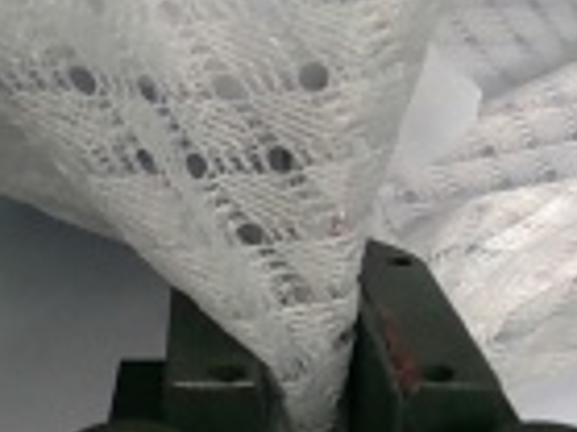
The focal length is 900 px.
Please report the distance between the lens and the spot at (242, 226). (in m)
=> Approximately 0.080 m
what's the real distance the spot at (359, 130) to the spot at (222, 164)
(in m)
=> Approximately 0.013 m
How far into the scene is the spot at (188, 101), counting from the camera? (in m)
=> Approximately 0.077 m
